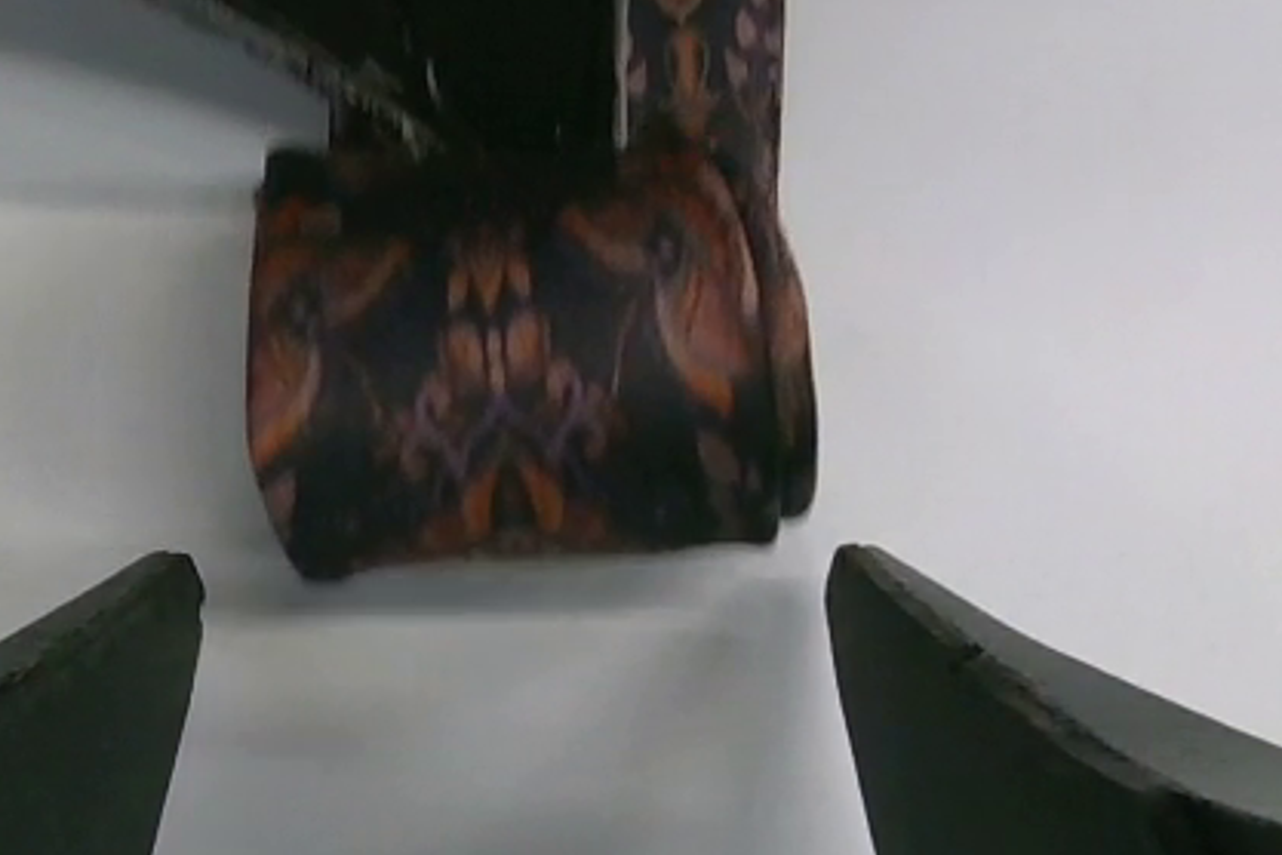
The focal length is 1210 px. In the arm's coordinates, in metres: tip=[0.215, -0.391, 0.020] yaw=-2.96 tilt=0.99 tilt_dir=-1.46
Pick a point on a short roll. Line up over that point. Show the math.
Short roll: pixel (514, 385)
Going straight down, the gripper lands at: (508, 583)
Gap right in the image ~ -0.003 m
Gap up in the image ~ 0.019 m
Image right, in the arm's axes = (cos(yaw), sin(yaw)) = (cos(-2.96), sin(-2.96)) = (-0.984, -0.181)
Image up, in the arm's axes = (-sin(yaw), cos(yaw)) = (0.181, -0.984)
Move = gap right * image right + gap up * image up = -0.003 * (-0.984, -0.181) + 0.019 * (0.181, -0.984) = (0.006, -0.018) m
Target = tip + move = (0.215, -0.391) + (0.006, -0.018) = (0.221, -0.409) m
Length of the move = sqrt(0.006**2 + (-0.018)**2) = 0.019 m
Lined up before moving (within 0.02 m)? 0.019 < 0.02, so yes
